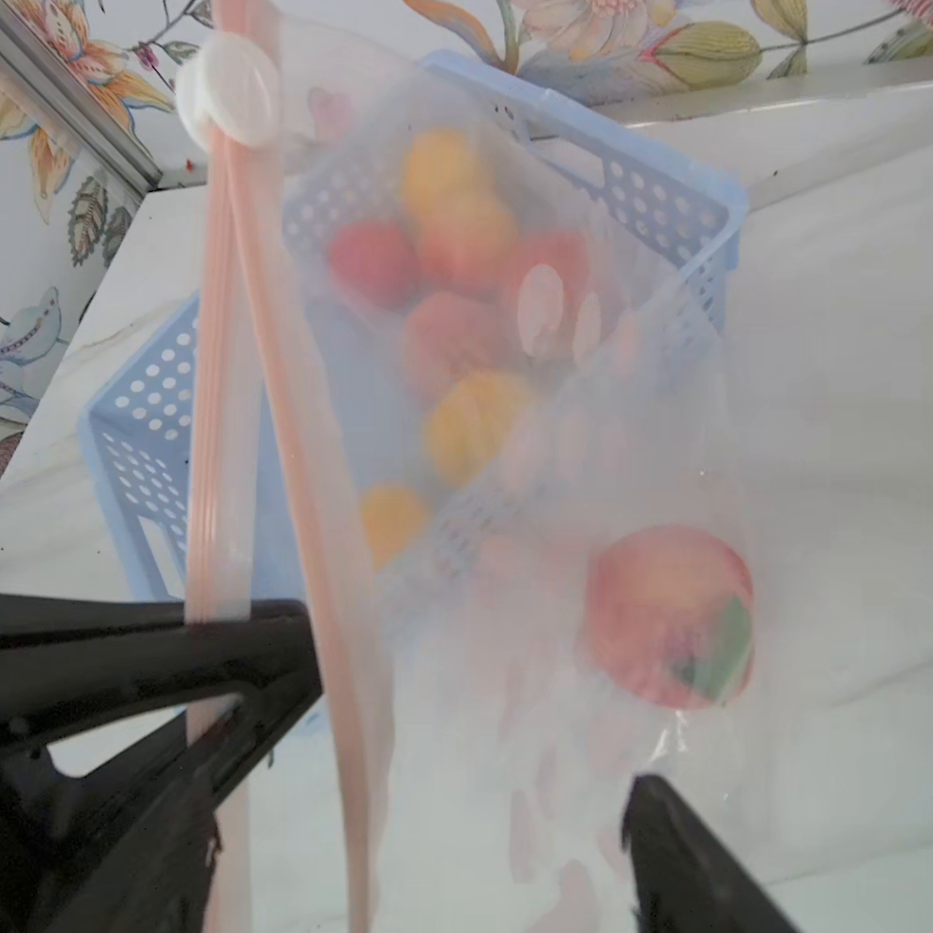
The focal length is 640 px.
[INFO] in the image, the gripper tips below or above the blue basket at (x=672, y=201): below
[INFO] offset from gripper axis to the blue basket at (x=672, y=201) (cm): 13 right; 5 up
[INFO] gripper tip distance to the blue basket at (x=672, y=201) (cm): 31
